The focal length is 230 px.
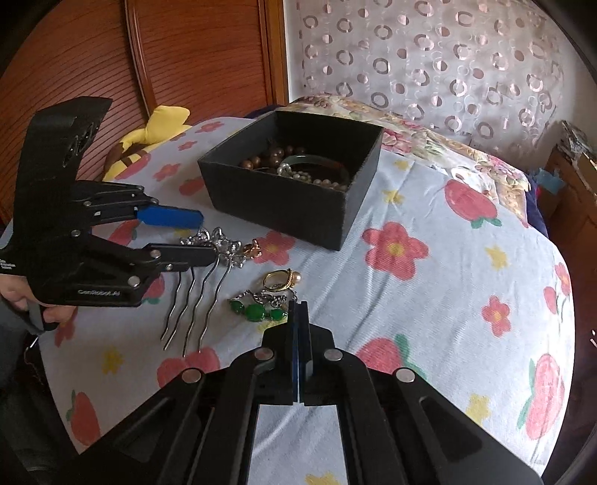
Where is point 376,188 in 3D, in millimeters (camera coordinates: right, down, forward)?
(80, -64, 218)

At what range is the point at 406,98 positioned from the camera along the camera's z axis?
4.549ft

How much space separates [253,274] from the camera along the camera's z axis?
0.163m

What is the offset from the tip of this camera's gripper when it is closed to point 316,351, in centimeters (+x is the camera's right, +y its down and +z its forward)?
(0.6, 0.1, -4.8)

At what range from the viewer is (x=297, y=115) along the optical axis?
220mm

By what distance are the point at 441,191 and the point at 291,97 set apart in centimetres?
225.7

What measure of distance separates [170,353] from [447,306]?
0.196m

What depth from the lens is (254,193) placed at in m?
0.164

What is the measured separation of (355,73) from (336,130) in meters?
1.893

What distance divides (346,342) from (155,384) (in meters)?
0.130

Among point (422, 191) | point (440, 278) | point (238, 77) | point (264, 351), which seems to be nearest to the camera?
point (264, 351)

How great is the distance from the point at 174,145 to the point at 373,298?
0.388 metres

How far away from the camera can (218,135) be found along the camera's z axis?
0.330 metres

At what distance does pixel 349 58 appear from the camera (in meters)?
1.356

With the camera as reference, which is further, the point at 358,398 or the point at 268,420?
the point at 268,420

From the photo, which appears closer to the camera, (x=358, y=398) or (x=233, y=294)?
(x=358, y=398)

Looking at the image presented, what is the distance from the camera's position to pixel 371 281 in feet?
0.508

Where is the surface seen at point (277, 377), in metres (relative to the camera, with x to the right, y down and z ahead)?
(-0.007, 0.043, 0.071)

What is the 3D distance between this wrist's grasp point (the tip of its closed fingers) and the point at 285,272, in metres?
0.039

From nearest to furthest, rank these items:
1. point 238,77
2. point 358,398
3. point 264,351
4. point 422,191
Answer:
point 358,398, point 264,351, point 422,191, point 238,77

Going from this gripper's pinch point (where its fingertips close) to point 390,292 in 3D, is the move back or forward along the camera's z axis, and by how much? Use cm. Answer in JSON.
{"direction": "forward", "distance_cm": 1.9}

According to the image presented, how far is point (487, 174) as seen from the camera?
2.370 ft

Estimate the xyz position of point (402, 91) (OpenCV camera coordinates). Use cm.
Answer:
(83.5, -127.4, 136.0)

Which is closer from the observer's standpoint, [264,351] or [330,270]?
[264,351]

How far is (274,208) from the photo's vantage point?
0.167m

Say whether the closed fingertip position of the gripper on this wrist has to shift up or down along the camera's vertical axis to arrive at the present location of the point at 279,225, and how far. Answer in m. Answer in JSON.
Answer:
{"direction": "up", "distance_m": 0.057}

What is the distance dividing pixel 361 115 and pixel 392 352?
3.962 ft
